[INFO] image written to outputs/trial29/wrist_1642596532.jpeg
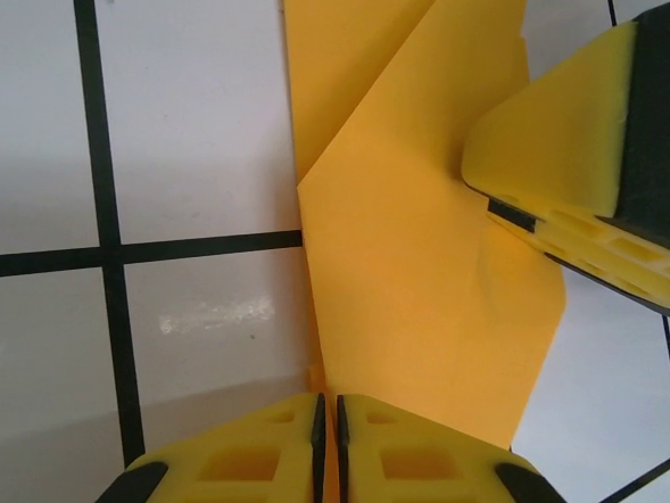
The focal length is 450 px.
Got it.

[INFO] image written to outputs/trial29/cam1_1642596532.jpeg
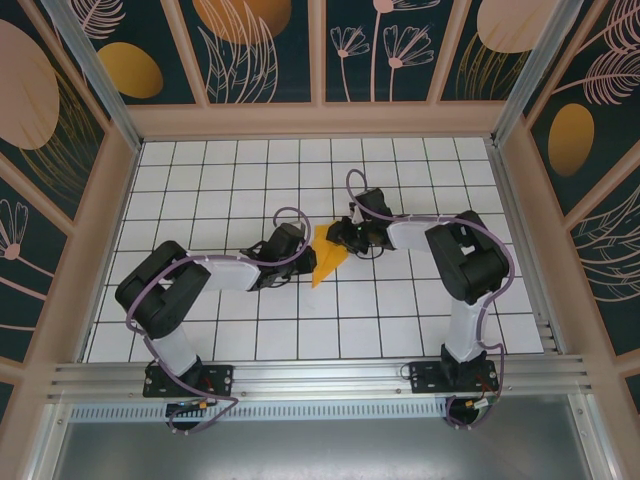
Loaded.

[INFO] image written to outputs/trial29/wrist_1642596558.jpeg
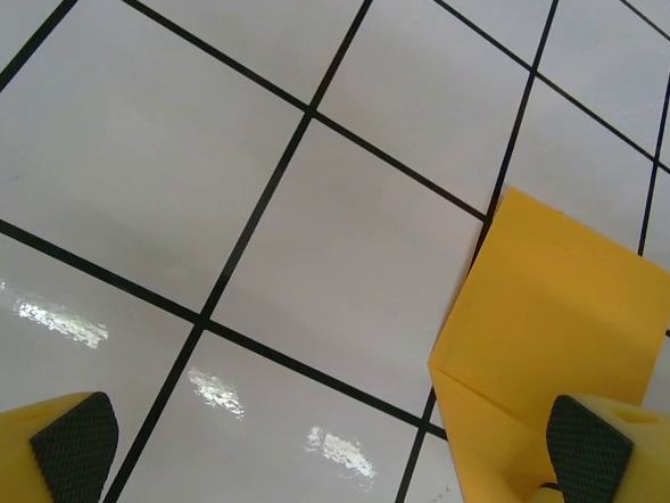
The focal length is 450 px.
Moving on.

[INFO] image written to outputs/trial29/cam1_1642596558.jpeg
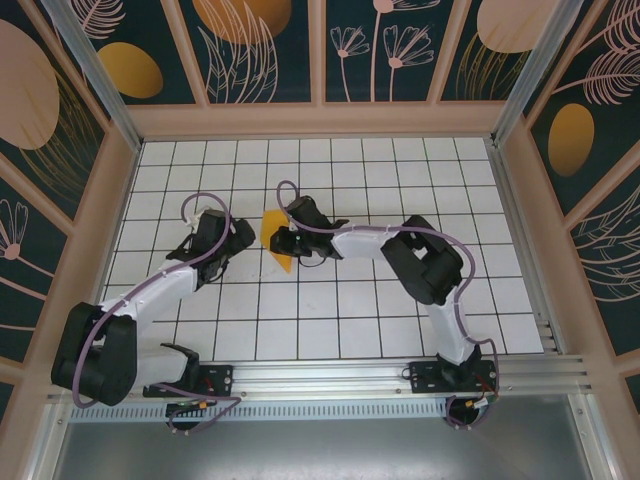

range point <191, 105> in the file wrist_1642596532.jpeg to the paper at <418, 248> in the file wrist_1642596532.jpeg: 0.063m
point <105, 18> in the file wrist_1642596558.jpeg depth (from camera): 0.170m
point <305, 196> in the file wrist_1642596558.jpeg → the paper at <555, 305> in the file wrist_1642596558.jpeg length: 0.135m
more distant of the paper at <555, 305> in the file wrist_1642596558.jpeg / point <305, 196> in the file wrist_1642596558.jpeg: The paper at <555, 305> in the file wrist_1642596558.jpeg
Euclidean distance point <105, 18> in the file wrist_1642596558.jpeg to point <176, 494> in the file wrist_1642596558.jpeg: 0.176m
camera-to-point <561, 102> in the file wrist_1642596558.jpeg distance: 0.256m
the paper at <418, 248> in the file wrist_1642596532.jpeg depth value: 0.113m
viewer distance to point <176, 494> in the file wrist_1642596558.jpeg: 0.148m
